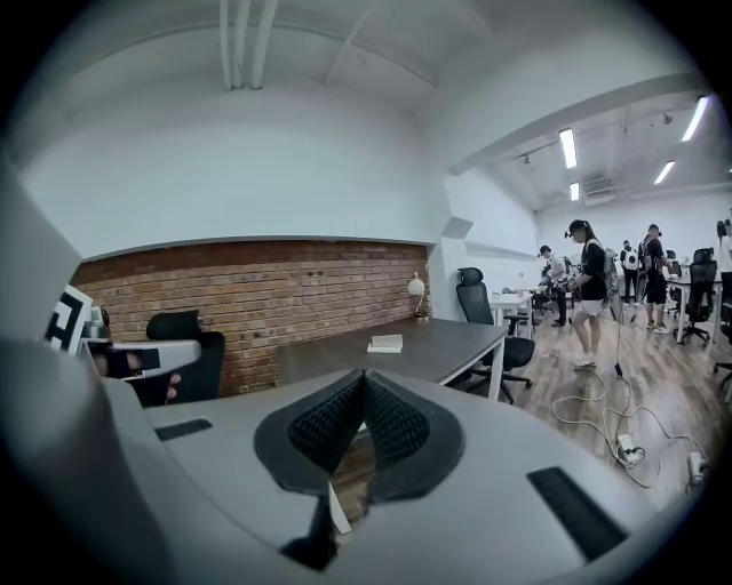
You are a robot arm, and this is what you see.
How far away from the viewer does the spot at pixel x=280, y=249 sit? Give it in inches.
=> Roughly 40.4 inches from the viewpoint.
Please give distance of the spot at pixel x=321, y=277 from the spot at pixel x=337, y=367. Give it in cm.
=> About 65.6 centimeters, straight-line.
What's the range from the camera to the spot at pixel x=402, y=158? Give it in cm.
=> Its depth is about 137.6 centimeters.
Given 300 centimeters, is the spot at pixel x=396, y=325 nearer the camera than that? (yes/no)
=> yes
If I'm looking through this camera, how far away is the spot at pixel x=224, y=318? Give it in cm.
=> The camera is 85.4 centimeters from the spot at pixel x=224, y=318.
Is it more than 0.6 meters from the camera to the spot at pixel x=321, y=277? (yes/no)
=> yes
